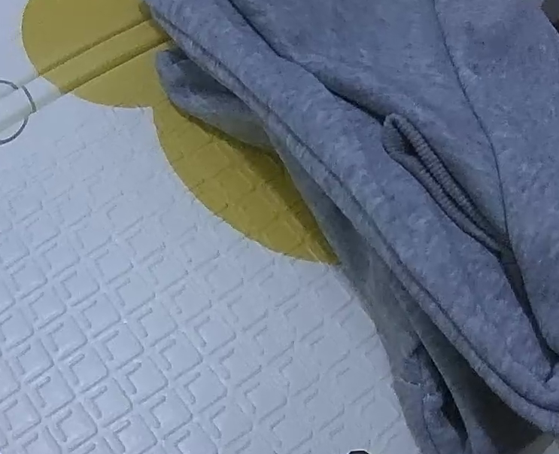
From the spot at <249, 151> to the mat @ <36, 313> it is 4.9 inches.
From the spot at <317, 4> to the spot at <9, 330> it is 8.1 inches.
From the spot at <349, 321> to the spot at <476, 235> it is 2.6 inches.
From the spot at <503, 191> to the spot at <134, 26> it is 8.9 inches.
